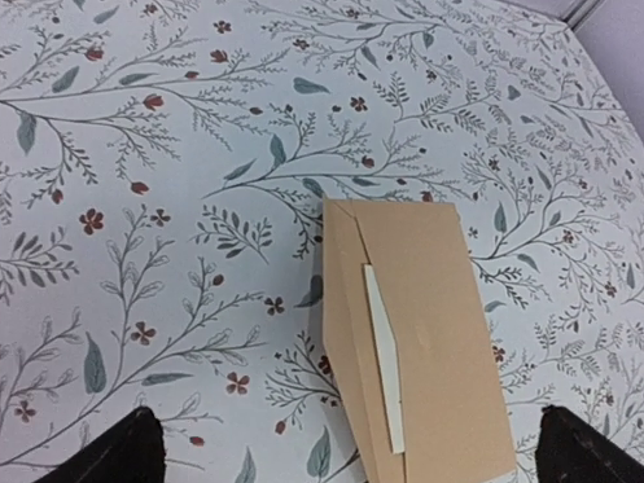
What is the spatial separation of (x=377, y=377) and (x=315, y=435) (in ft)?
0.183

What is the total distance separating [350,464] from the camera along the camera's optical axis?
24.9cm

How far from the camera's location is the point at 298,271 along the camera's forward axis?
0.291 meters

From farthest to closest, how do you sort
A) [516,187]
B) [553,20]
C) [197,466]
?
[553,20] > [516,187] > [197,466]

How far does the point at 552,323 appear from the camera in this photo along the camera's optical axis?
13.46 inches

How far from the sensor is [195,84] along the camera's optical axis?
12.74 inches

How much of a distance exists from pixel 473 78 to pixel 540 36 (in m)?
0.235

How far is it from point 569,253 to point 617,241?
0.324 feet

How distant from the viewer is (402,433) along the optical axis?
10.39 inches

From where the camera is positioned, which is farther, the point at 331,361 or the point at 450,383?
the point at 450,383

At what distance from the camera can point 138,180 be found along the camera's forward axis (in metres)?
0.279

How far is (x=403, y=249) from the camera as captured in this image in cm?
32.1

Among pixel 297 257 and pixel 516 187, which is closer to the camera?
pixel 297 257

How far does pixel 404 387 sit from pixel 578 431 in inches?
8.16

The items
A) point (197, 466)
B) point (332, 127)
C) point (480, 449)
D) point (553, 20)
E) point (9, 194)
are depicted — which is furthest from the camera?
point (553, 20)

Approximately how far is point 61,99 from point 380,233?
10.31 inches

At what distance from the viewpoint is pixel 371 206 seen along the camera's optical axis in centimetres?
32.7

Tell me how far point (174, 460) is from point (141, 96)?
25.2 cm

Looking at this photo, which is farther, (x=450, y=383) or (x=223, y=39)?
(x=223, y=39)

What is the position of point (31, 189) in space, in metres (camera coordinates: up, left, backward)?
(0.031, 0.194, -0.251)

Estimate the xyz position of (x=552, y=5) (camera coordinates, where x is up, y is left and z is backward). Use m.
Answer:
(0.420, -0.411, -0.637)

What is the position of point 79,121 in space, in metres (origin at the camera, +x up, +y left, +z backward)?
(0.084, 0.177, -0.280)

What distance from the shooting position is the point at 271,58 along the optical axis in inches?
14.12
